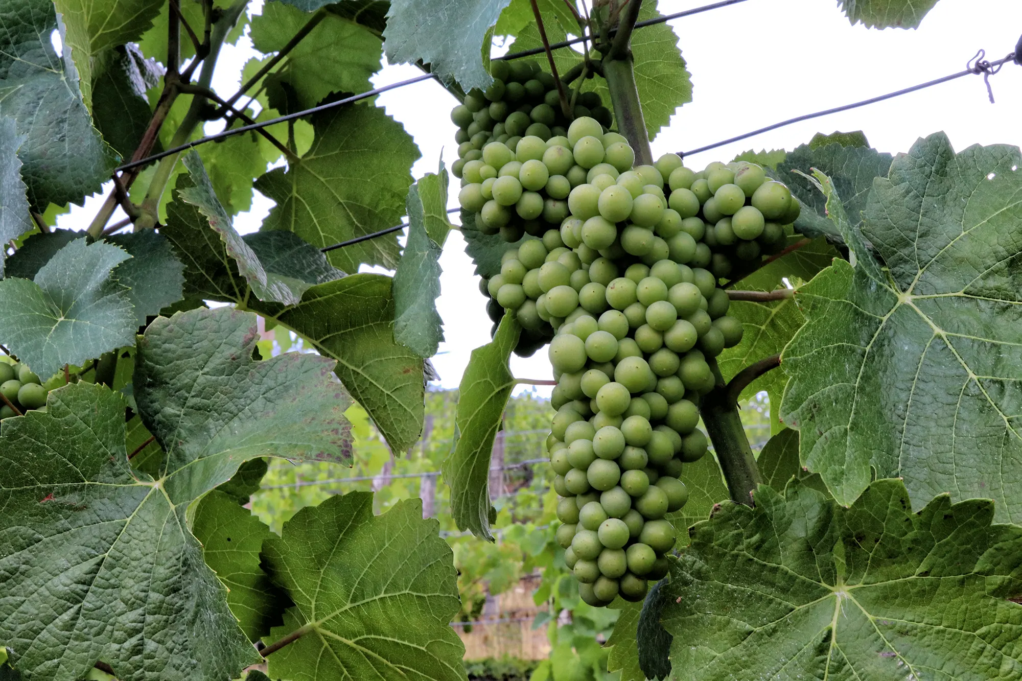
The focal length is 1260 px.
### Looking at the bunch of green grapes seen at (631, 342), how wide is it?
approximately 81 mm

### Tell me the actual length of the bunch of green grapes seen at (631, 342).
approximately 148 mm

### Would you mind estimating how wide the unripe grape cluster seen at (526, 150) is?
approximately 60 mm

